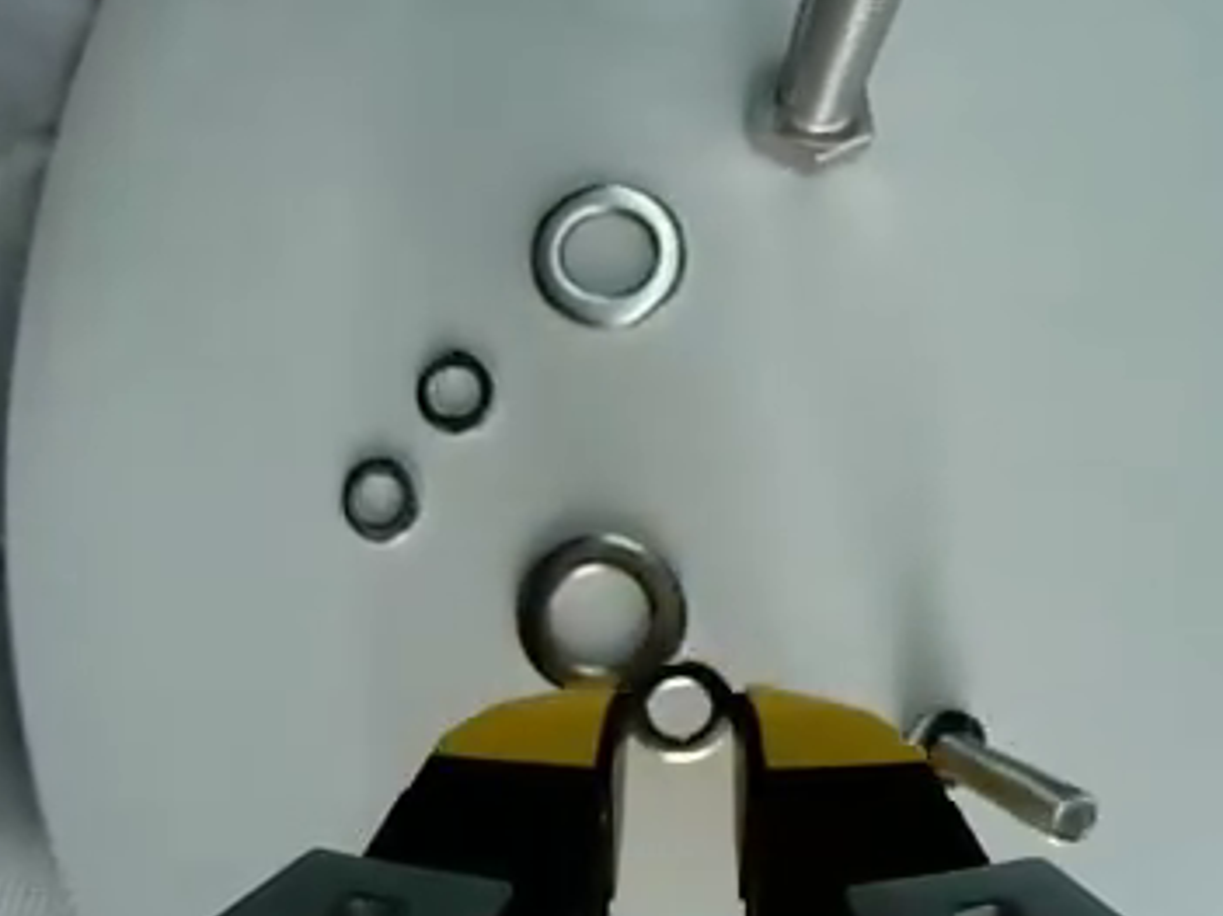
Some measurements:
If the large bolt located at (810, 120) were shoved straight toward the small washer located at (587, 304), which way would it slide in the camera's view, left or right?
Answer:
left
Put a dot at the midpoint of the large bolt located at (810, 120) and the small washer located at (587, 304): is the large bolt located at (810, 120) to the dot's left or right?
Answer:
right
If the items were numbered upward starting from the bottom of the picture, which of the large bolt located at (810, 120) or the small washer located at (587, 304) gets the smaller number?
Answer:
the small washer
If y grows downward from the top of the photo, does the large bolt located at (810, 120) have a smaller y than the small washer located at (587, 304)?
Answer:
yes
